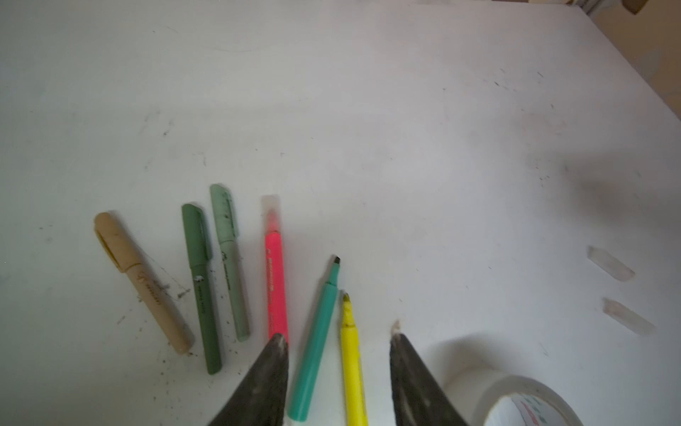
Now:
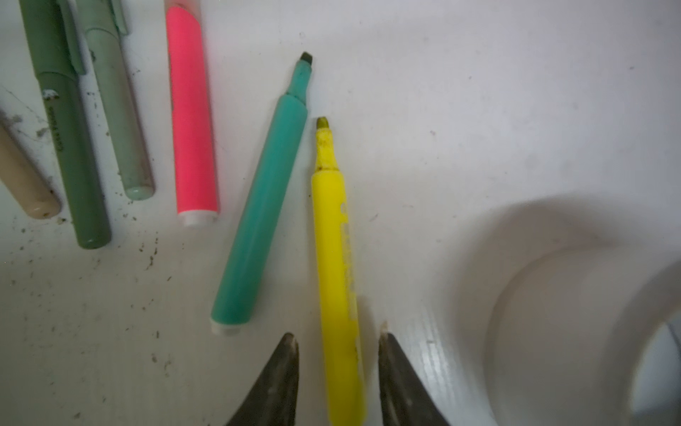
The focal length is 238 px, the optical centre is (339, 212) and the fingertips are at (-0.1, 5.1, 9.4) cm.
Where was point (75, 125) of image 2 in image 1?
[208, 294]
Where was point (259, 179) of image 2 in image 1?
[314, 332]
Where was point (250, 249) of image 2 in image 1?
[309, 377]
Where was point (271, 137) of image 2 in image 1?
[320, 307]
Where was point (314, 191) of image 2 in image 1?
[343, 339]
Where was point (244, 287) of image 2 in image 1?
[306, 400]
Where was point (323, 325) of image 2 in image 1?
[349, 421]
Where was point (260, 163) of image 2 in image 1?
[315, 322]
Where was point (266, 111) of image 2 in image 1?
[314, 286]
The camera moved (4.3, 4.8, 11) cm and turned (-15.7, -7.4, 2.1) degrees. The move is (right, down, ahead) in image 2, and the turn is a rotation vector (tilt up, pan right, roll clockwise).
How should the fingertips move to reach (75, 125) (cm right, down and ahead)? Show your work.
In image 1: (208, 294)
Lens distortion: small
Without the rotation = (208, 294) rotated by (15.7, 7.4, -2.1) degrees = (253, 227)
Disparity in x = 253 - 75 = 178 px
Pixels from centre = 253 - 339 = -86 px
Depth = (focal length * move right - pixels from centre * move ahead) / disparity = (238 * 4.3 - (-86) * 11) / 178 = (1023.4 - (-946)) / 178 = 1969.4 / 178 = 11.1 cm
Right of the camera: about -12.4 cm
Down from the camera: about -3.8 cm
Offset = (right, down, depth) - fingertips = (-12.4, -3.8, 11.1) - (-0.1, 5.1, 9.4) = (-12.3, -8.9, 1.7) cm
If I closed now, would that point be between the fingertips? no
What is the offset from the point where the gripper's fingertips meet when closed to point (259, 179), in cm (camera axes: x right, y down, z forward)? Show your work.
In image 1: (314, 332)
Lens distortion: small
Without the rotation = (314, 332) rotated by (15.7, 7.4, -2.1) degrees = (349, 258)
Disparity in x = 349 - 259 = 90 px
Pixels from centre = 349 - 339 = 10 px
Depth = (focal length * move right - pixels from centre * move ahead) / disparity = (238 * 4.3 - 10 * 11) / 90 = (1023.4 - 110) / 90 = 913.4 / 90 = 10.1 cm
Right of the camera = (x - centre x) * depth / focal length = (259 - 339) * 10.1 / 238 = -3.4 cm
Down from the camera = (y - centre y) * depth / focal length = (179 - 212) * 10.1 / 238 = -1.4 cm
Offset = (right, down, depth) - fingertips = (-3.4, -1.4, 10.1) - (-0.1, 5.1, 9.4) = (-3.3, -6.5, 0.7) cm
If I closed now, would that point be between the fingertips? no
